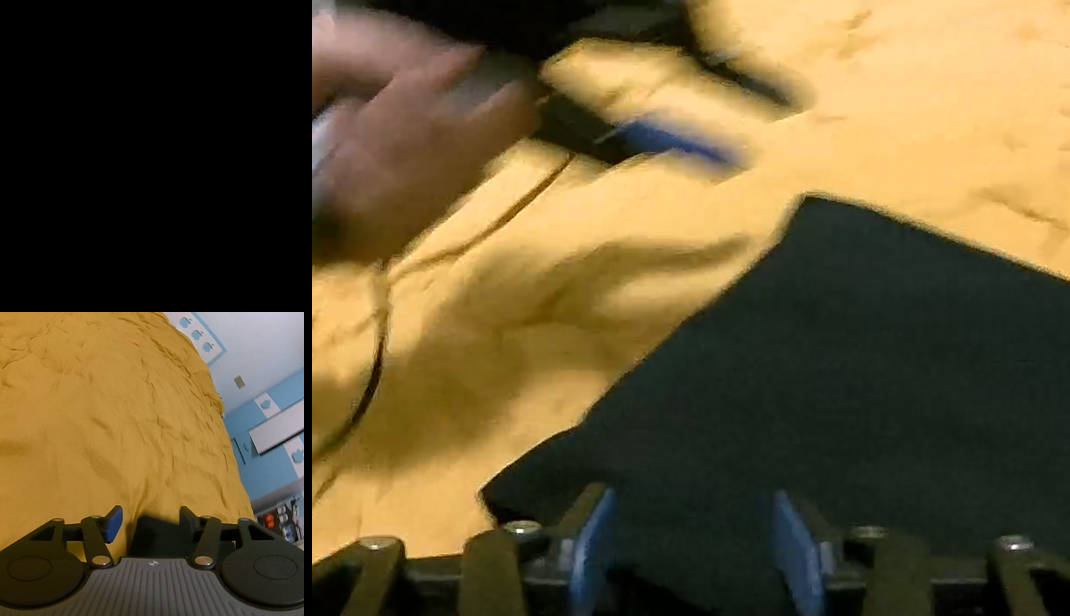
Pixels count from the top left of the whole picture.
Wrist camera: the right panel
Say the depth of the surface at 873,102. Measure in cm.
Approximately 48.1 centimeters
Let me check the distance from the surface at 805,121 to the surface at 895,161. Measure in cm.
Approximately 9.2 centimeters
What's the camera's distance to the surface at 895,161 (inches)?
Approximately 16.0 inches
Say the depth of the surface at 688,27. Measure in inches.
Approximately 9.7 inches
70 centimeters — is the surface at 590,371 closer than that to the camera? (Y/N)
Y
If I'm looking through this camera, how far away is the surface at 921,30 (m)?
Approximately 0.608 meters
